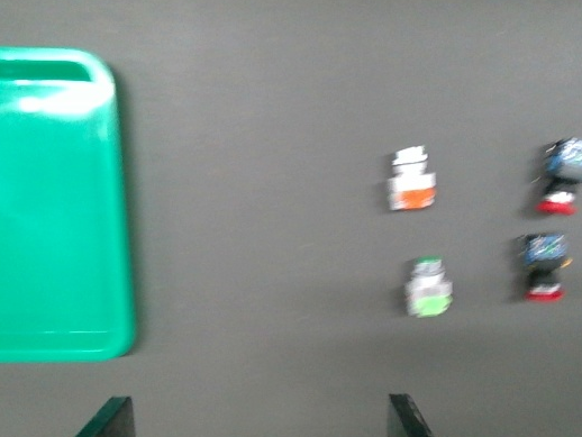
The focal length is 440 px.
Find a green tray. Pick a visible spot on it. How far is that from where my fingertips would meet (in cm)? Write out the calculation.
Where the fingertips would meet: pixel (262, 424), depth ≈ 16.4 cm
Green tray: pixel (30, 282), depth ≈ 49.7 cm
Forward = object depth − fingertip depth = 49.7 − 16.4 = 33.3 cm
Right of the fingertips ≈ -28.8 cm
Down from the fingertips ≈ -3.6 cm
Distance = √(forward² + right² + down²) = √(33.3² + (-28.8)² + (-3.6)²) = 44.2 cm
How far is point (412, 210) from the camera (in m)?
0.496
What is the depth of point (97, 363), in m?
0.522
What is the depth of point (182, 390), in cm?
53.2
